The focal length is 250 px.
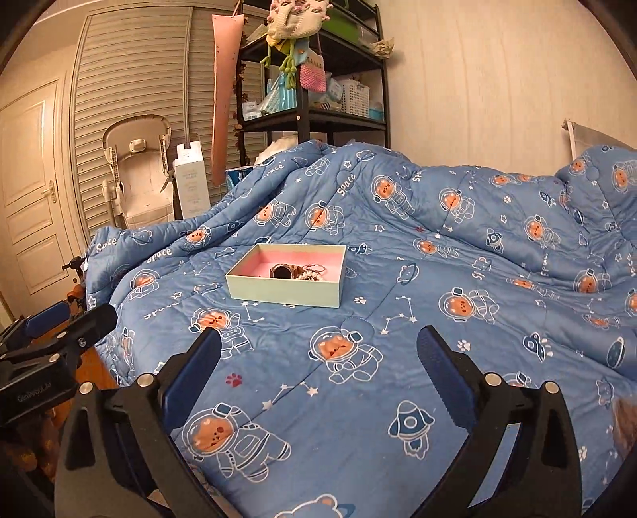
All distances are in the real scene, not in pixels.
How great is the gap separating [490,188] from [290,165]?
607 millimetres

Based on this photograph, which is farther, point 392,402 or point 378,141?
point 378,141

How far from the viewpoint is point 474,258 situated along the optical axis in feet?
1.676

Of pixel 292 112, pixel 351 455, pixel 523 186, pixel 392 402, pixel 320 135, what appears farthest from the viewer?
pixel 320 135

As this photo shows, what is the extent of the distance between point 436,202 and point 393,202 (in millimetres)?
119

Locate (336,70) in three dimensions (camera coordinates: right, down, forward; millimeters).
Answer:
(131, -1300, 1345)

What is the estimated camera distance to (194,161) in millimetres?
760

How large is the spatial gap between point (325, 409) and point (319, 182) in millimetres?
545

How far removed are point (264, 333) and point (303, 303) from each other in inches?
3.54

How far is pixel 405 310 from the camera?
1.238 feet

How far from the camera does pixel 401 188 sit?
0.618 meters

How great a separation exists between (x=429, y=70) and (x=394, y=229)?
1225 mm

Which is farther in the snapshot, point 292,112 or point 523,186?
point 292,112

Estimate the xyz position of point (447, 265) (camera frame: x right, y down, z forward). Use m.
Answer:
(0.267, 0.017, 0.456)

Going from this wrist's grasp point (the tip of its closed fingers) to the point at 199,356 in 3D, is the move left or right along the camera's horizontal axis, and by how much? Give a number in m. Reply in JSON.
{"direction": "left", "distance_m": 0.050}

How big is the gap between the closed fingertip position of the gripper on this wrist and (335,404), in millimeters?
157

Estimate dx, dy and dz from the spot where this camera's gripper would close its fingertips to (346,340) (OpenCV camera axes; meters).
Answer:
(0.039, 0.080, 0.200)

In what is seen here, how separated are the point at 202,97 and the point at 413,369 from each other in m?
2.053

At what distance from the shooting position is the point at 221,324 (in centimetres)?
35.6

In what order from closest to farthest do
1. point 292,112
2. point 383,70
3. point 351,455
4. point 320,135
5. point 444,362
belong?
point 444,362 < point 351,455 < point 292,112 < point 383,70 < point 320,135

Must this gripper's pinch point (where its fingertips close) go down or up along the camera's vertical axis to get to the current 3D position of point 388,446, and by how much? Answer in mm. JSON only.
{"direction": "down", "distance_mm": 142}

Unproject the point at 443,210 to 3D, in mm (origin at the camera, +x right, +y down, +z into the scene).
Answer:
(328, -122, 572)

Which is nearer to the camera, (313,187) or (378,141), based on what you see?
(313,187)

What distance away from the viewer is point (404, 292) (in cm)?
41.9

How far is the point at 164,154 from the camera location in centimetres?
125.8

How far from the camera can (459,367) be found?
0.236 ft

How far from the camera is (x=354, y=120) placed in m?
1.117
